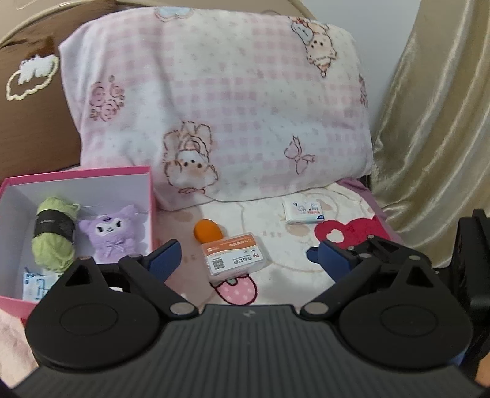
**Question:** Between saying the purple plush is on the photo's right and saying it is on the photo's left, which is accurate, the first or the second?
**Answer:** the second

**Question:** If the purple plush and the white tissue pack exchange spots in this image, where does the white tissue pack sit relative to the purple plush, left or right?
**Answer:** left

**Question:** After rotating the picture half a turn, is the orange ball on the left or right of the white tissue pack?
**Answer:** right

